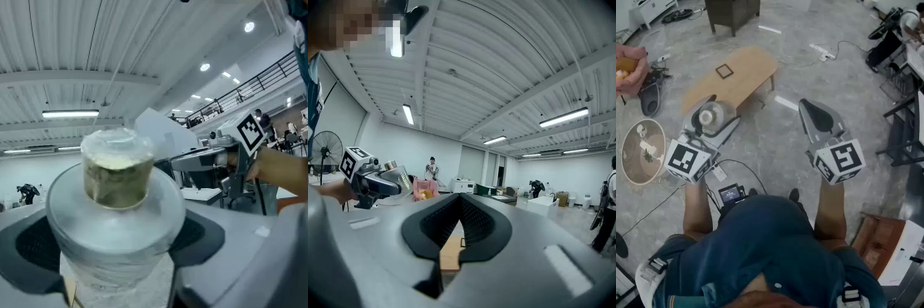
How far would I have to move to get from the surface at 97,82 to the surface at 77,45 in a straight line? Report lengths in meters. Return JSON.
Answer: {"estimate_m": 0.63}
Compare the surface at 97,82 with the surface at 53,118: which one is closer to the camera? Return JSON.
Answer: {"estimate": "surface at 97,82"}
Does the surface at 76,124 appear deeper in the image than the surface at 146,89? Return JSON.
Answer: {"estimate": true}
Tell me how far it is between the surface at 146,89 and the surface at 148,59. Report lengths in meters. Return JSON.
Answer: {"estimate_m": 0.80}
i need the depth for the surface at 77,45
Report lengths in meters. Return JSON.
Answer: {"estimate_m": 1.05}
